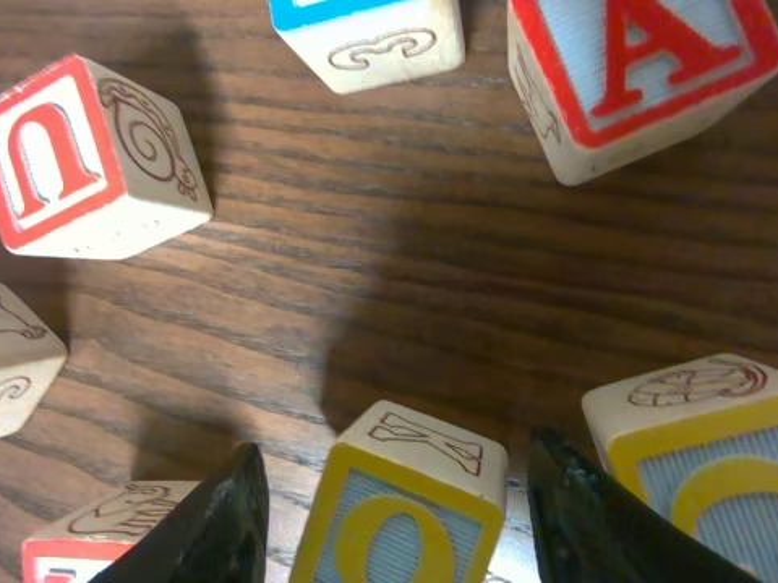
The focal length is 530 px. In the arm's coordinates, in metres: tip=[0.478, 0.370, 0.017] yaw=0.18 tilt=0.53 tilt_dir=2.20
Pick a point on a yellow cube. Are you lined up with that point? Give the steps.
Yellow cube: at (404, 525)
Going straight down, the gripper lands at: (380, 481)
Offset right in the picture ≈ 0.007 m
Offset up in the picture ≈ -0.003 m
Picture right, in the arm's axes = (cos(yaw), sin(yaw)) = (cos(0.18), sin(0.18)) = (0.984, 0.179)
Picture up, in the arm's axes = (-sin(yaw), cos(yaw)) = (-0.179, 0.984)
Move = offset right · picture right + offset up · picture up = 0.007 · (0.984, 0.179) + (-0.003) · (-0.179, 0.984) = (0.007, -0.002) m
Target = tip + move = (0.478, 0.370) + (0.007, -0.002) = (0.485, 0.368) m
Distance to move = √(0.007² + (-0.002)²) = 0.007 m
Lined up (within 0.02 m)? 0.007 < 0.02, so yes
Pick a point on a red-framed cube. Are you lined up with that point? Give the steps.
Red-framed cube: at (86, 156)
Going straight down, the gripper lands at: (380, 481)
Offset right in the picture ≈ -0.053 m
Offset up in the picture ≈ 0.059 m
Picture right, in the arm's axes = (cos(yaw), sin(yaw)) = (cos(0.18), sin(0.18)) = (0.984, 0.179)
Picture up, in the arm's axes = (-sin(yaw), cos(yaw)) = (-0.179, 0.984)
Move = offset right · picture right + offset up · picture up = -0.053 · (0.984, 0.179) + 0.059 · (-0.179, 0.984) = (-0.063, 0.049) m
Target = tip + move = (0.478, 0.370) + (-0.063, 0.049) = (0.415, 0.419) m
Distance to move = √((-0.063)² + 0.049²) = 0.080 m
Lined up (within 0.02 m)? 0.080 ≥ 0.02, so no
